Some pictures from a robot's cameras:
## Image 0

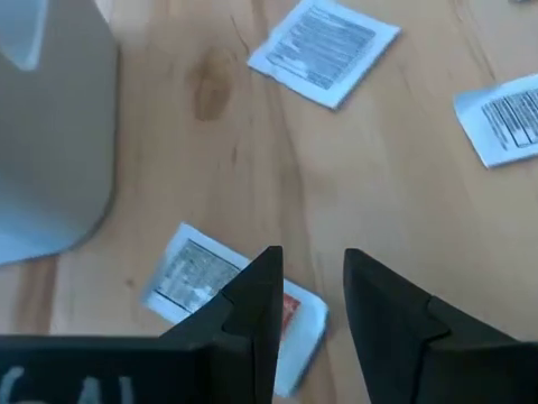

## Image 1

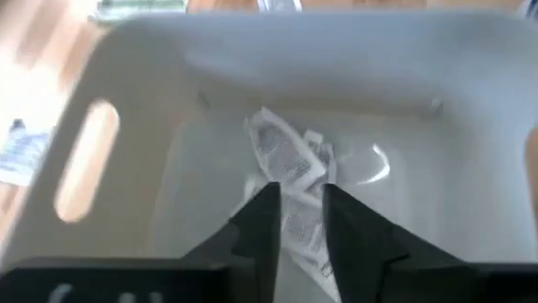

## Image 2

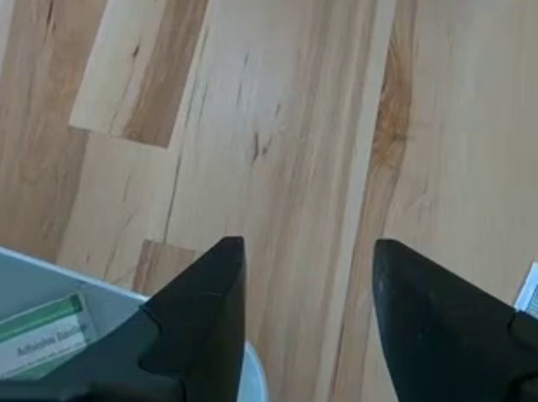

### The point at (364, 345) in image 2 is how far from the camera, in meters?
0.236

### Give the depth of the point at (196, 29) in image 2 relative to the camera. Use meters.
0.252

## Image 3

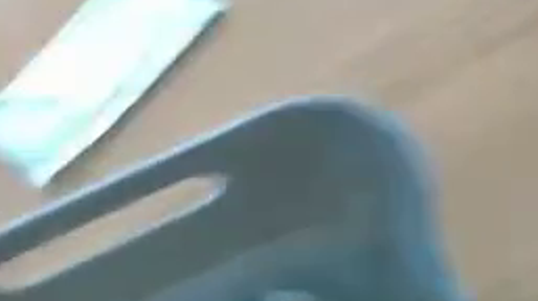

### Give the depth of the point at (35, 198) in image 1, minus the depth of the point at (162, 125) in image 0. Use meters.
-0.038

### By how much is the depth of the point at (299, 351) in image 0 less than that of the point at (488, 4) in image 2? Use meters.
0.161

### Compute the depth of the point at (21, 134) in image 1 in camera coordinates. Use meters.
0.239

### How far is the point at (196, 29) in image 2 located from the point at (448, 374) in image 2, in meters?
0.211

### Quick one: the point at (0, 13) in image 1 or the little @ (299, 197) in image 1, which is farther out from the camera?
point at (0, 13) in image 1

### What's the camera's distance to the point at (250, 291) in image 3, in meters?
0.201

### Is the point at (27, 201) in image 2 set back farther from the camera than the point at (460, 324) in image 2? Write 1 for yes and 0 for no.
1

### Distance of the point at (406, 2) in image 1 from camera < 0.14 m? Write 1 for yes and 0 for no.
0

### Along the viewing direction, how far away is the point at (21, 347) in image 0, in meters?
0.035

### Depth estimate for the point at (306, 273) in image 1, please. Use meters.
0.160

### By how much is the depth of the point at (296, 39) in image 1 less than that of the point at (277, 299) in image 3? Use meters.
0.048

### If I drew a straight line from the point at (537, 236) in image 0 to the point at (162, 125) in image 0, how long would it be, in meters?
0.150

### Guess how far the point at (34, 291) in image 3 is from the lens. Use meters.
0.191

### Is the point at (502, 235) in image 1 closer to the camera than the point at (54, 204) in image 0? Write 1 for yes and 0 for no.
0

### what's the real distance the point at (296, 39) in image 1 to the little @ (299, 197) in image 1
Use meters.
0.084

